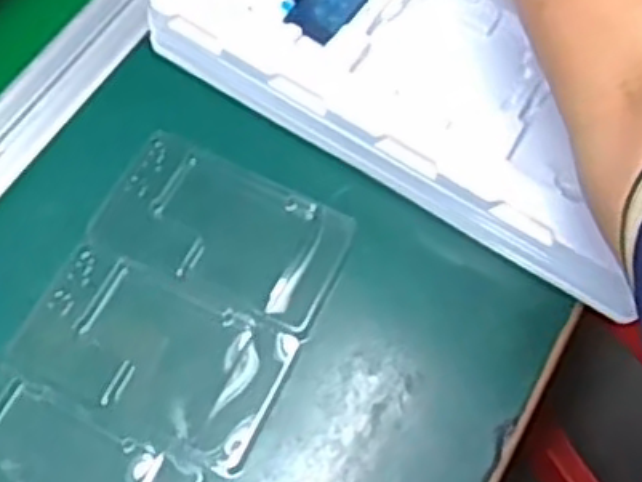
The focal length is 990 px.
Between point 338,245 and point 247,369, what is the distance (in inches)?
3.24

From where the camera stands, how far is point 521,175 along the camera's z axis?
1.709ft

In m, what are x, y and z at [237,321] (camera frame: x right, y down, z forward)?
(-0.042, 0.040, 0.518)

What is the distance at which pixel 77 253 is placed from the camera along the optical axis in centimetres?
52.5

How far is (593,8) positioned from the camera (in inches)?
16.95

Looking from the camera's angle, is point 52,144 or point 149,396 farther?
point 52,144

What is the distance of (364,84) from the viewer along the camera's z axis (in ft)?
1.799

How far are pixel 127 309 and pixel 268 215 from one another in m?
0.090

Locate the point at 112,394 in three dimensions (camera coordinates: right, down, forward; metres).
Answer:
(-0.101, 0.074, 0.497)

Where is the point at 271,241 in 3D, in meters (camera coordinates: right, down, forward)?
(-0.027, 0.000, 0.539)

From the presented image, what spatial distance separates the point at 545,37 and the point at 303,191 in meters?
0.165

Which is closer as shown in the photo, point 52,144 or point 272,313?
point 272,313

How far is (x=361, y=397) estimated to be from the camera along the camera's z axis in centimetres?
50.8

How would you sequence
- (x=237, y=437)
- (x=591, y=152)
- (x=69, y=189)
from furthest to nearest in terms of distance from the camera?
(x=69, y=189) > (x=237, y=437) > (x=591, y=152)

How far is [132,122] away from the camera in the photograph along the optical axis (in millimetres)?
566

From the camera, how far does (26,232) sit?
53.6cm

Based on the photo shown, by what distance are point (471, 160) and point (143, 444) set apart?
0.714 feet

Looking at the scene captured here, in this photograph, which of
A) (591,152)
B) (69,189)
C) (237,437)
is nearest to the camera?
(591,152)

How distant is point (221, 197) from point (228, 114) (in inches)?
2.11

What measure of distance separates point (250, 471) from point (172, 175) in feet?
0.538

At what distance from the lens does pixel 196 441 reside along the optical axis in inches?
19.40

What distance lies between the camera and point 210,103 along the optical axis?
573 mm
